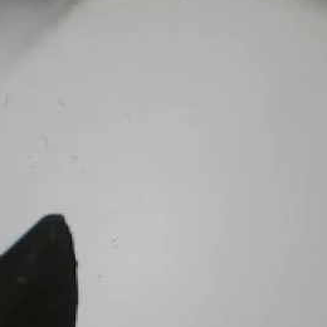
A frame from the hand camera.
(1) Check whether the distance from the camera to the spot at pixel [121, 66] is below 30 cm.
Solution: nope
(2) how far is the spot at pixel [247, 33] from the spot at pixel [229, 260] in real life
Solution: 20.0 cm
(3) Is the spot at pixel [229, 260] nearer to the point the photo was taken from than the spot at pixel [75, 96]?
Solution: yep
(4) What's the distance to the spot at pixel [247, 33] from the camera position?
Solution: 48.3 cm
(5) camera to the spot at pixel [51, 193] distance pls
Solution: 39.8 cm
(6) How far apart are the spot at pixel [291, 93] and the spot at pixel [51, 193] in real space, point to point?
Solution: 18.4 cm
